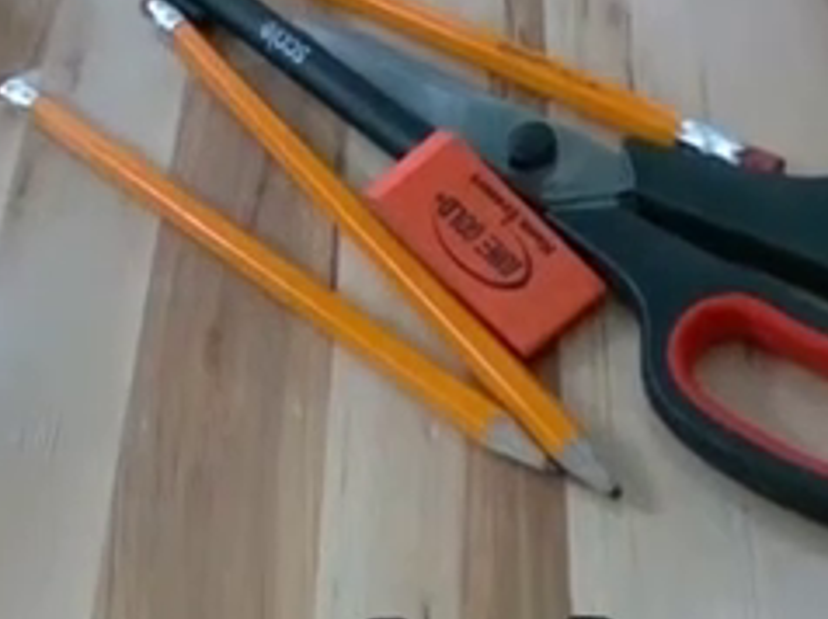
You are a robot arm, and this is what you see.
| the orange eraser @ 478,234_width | 0.020 metres |
